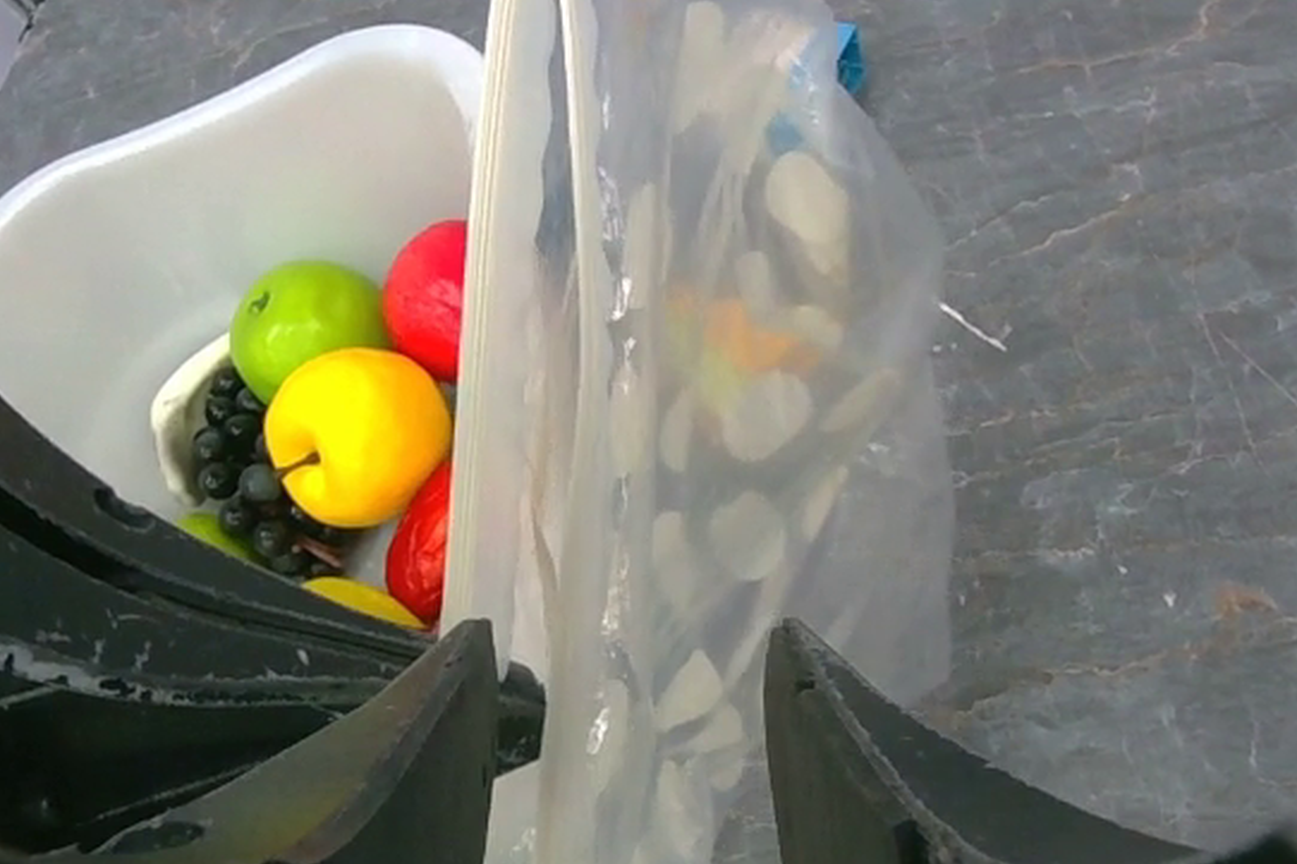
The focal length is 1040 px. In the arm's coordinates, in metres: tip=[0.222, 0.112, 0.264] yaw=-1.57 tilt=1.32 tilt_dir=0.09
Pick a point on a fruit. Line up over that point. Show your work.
Fruit: pixel (360, 410)
Going straight down, the gripper lands at: (877, 841)
Error right in the image ≈ -0.183 m
Error up in the image ≈ 0.169 m
Image right, in the arm's axes = (cos(yaw), sin(yaw)) = (cos(-1.57), sin(-1.57)) = (0.001, -1.000)
Image up, in the arm's axes = (-sin(yaw), cos(yaw)) = (1.000, 0.001)
Move = error right · image right + error up · image up = -0.183 · (0.001, -1.000) + 0.169 · (1.000, 0.001) = (0.169, 0.183) m
Target = tip + move = (0.222, 0.112) + (0.169, 0.183) = (0.391, 0.295) m
Distance to move = √(0.169² + 0.183²) = 0.249 m
Already lined up (within 0.02 m)? 0.249 ≥ 0.02, so no
